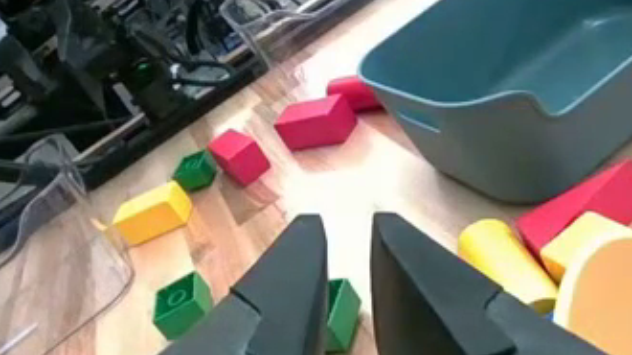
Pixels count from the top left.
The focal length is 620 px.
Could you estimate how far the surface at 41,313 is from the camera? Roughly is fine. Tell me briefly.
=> Estimated at 53cm.
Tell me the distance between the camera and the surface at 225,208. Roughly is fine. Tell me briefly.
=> It's roughly 52cm from the lens.
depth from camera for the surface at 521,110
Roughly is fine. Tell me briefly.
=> Looks like 29cm.
